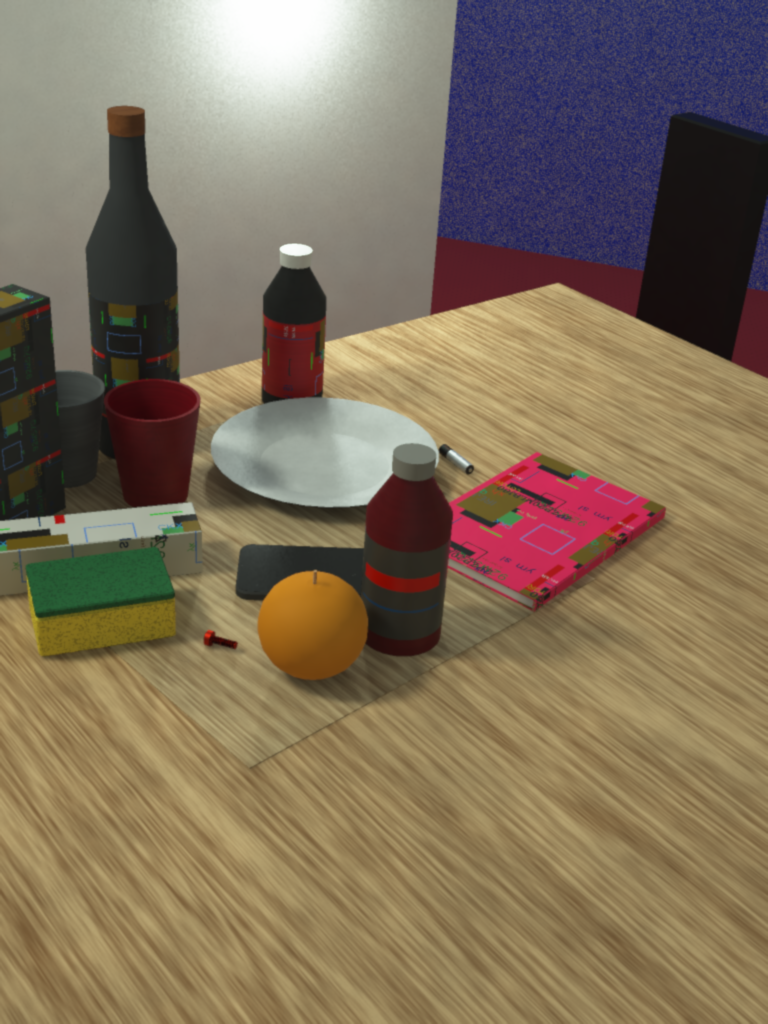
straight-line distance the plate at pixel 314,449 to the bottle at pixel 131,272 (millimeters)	237
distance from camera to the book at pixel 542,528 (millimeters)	1084
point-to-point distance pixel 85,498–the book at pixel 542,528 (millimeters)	388
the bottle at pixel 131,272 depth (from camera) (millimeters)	1066
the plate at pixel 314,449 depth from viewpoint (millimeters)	1192
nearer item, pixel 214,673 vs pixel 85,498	pixel 214,673
